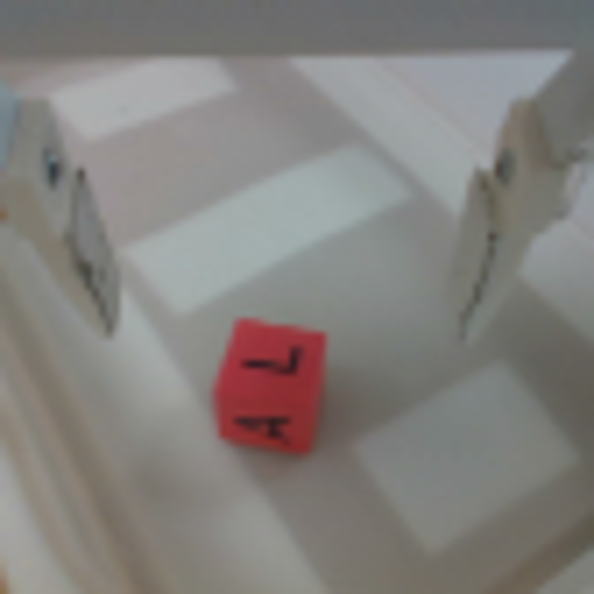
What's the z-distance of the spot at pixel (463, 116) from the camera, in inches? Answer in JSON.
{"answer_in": 16.2}
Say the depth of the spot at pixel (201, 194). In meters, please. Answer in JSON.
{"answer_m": 0.372}
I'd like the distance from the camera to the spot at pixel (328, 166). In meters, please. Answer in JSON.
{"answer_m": 0.386}
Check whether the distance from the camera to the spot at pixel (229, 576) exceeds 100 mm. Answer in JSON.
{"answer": true}
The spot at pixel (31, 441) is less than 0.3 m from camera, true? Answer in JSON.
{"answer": true}
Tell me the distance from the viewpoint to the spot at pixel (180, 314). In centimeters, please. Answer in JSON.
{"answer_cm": 32.6}
